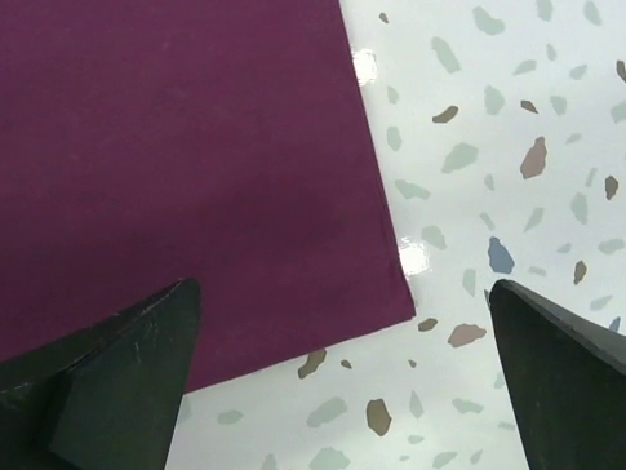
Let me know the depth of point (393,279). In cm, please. I'd say 24.5 cm.
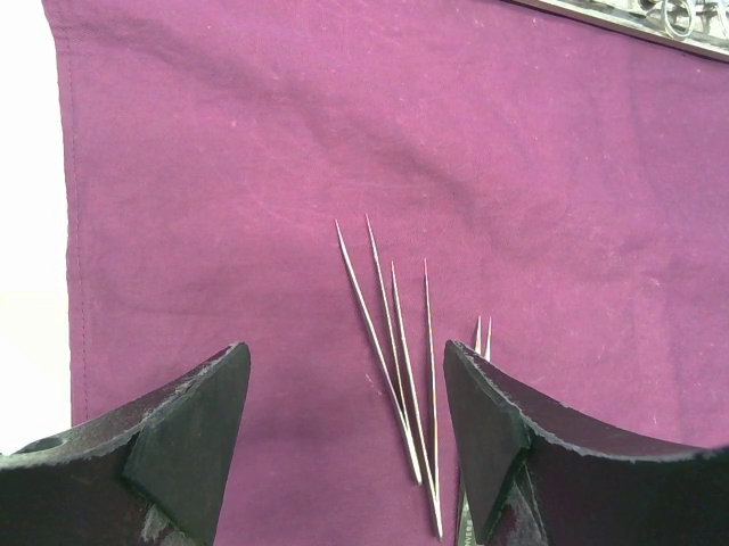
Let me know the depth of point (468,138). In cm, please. I'd say 23.8 cm.
